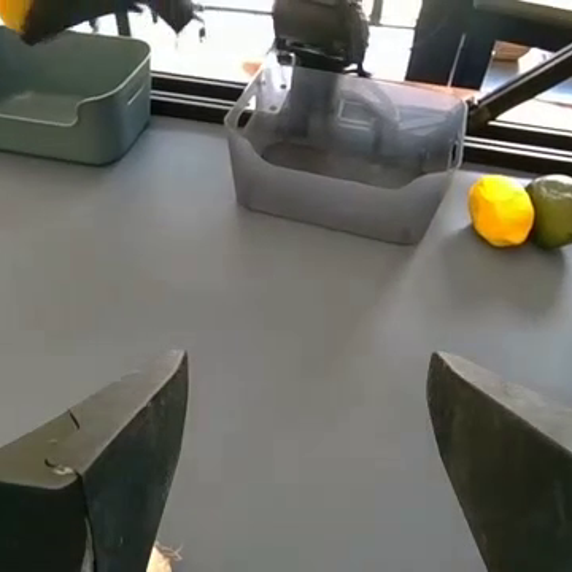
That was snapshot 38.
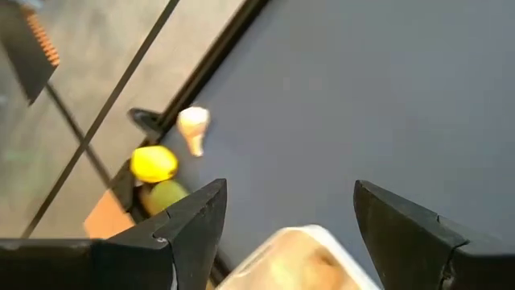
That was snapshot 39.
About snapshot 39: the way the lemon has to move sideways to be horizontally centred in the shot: right.
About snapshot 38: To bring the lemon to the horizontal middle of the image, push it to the left.
